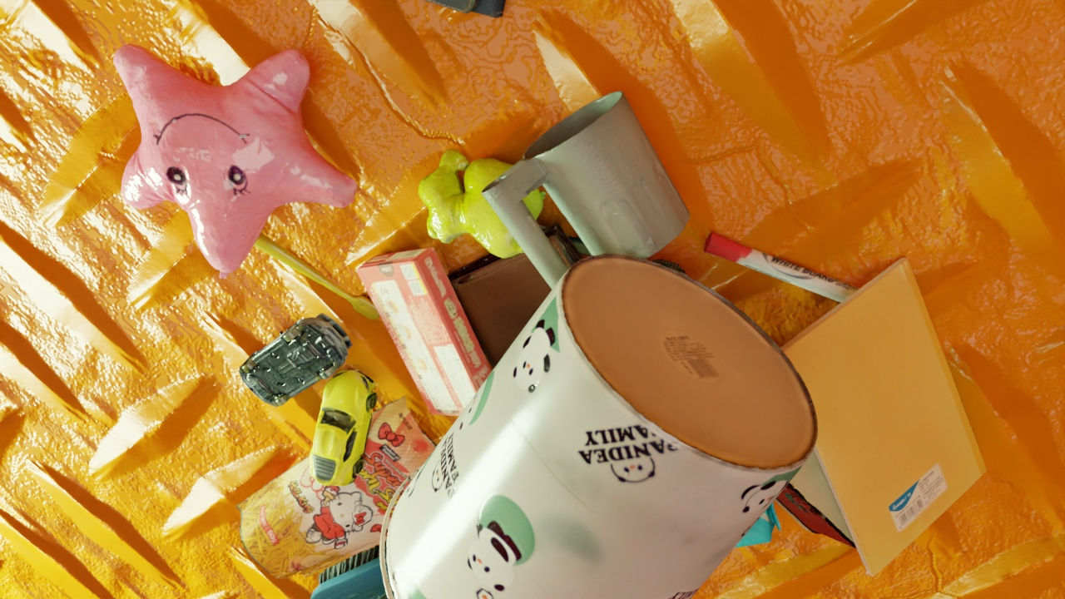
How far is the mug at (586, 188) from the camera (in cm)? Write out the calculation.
Opposite edges: (517, 242), (655, 150)
True size ≈ 12.0 cm
Size in the image = √((655 - 517)² + (242 - 150)²) = 166 px
Focal length ≈ 760 px
Depth = focal length × true size / size in the image = 760 × 12.0 / 166 = 54.9 cm
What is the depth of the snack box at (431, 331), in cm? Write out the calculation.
Opposite edges: (381, 255), (460, 413)
True size ≈ 14.9 cm
Size in the image = √((460 - 381)² + (413 - 255)²) = 177 px
Depth = focal length × true size / size in the image = 760 × 14.9 / 177 = 64.0 cm
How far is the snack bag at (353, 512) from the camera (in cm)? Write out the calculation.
Opposite edges: (253, 559), (431, 441)
True size ≈ 20.6 cm
Size in the image = √((431 - 253)² + (559 - 441)²) = 214 px
Depth = focal length × true size / size in the image = 760 × 20.6 / 214 = 73.2 cm
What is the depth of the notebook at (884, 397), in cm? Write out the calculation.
Opposite edges: (905, 259), (872, 575)
True size ≈ 24.6 cm
Size in the image = √((905 - 872)² + (575 - 259)²) = 318 px
Depth = focal length × true size / size in the image = 760 × 24.6 / 318 = 58.8 cm
